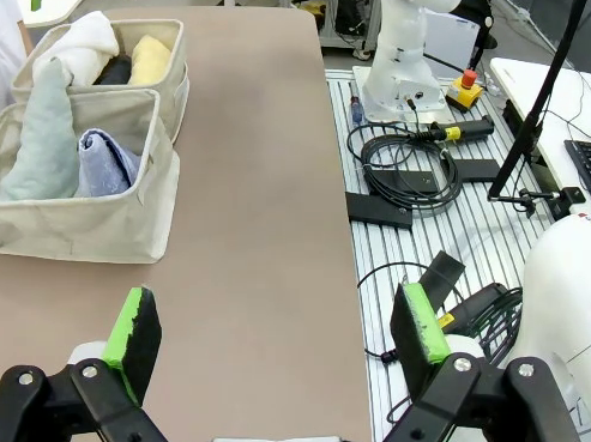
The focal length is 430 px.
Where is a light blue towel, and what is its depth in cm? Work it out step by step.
Pixel: (107, 164)
Edges: (109, 134), (109, 194)
Apparent span = 194 - 134 = 60 px
Real span ≈ 7.0 cm
Depth = focal length × real span / apparent span = 430 × 7.0 / 60 = 50.2 cm
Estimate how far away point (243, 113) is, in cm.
80.2
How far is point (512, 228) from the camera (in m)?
0.81
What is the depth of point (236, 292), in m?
0.55
